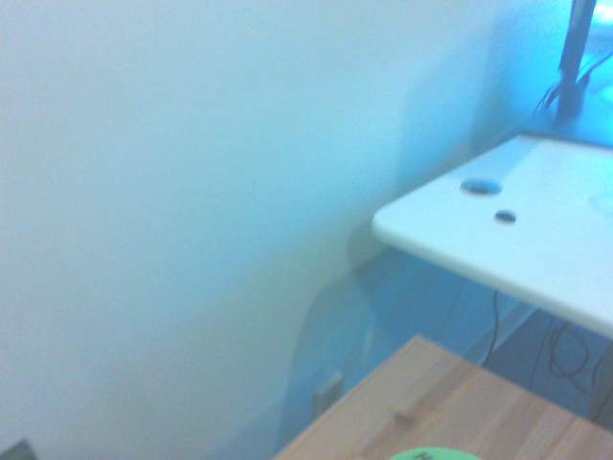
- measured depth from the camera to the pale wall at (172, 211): 29 inches
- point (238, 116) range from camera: 30 inches
